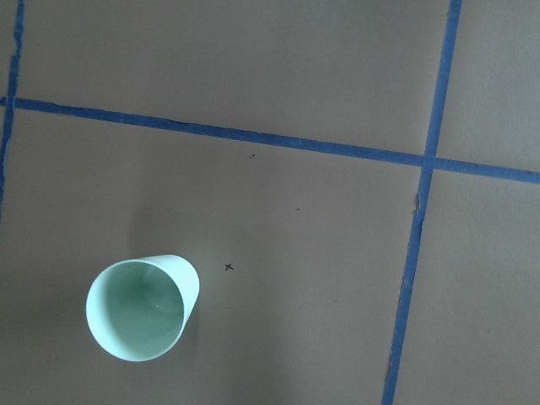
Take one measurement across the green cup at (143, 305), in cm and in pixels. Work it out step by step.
Real size: about 8.5 cm
Edge pixels: (137, 259), (150, 359)
Size in pixels = sqrt((150 - 137)^2 + (359 - 259)^2) = 101 px
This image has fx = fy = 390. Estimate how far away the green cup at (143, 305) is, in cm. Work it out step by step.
Distance from the camera = focal length * real size / size in pixels = 390 * 8.5 / 101 = 32.8 cm
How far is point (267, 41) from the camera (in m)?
0.357
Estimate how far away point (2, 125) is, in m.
0.377
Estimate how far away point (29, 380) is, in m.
0.384
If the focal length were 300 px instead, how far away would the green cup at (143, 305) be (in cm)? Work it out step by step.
Distance from the camera = focal length * real size / size in pixels = 300 * 8.5 / 101 = 25.2 cm
